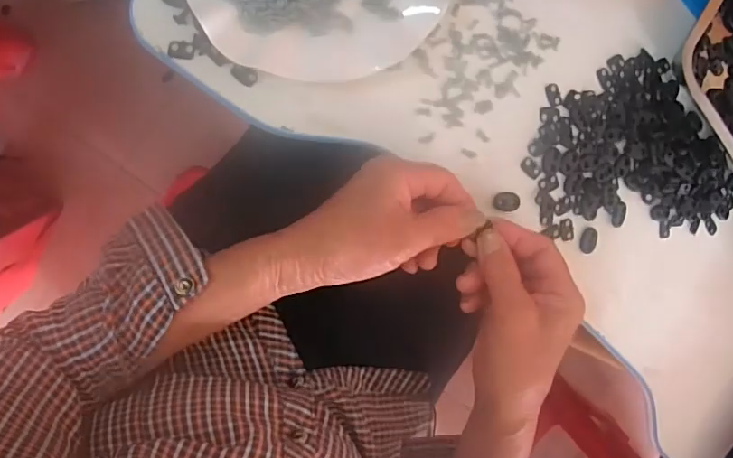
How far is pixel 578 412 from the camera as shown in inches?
44.93

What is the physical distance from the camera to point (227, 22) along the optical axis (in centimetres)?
34.6

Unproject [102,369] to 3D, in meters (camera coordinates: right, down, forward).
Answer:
(-0.170, 0.089, 0.321)

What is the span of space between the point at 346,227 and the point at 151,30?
0.20m

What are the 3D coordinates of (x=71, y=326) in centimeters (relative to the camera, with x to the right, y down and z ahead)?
(-18.7, 6.0, 31.5)

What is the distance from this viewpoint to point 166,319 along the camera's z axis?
1.076ft

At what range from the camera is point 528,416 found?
35.0cm

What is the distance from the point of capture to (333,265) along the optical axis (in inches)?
13.14

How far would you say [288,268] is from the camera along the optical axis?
0.33 meters

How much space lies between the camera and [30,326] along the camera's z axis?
1.020 ft

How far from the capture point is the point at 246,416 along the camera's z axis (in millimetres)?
337

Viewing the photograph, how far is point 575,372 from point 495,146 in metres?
1.07

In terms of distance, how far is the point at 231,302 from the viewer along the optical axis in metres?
0.34

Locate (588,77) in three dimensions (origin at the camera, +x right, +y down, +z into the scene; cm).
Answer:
(18.8, -12.8, 42.9)
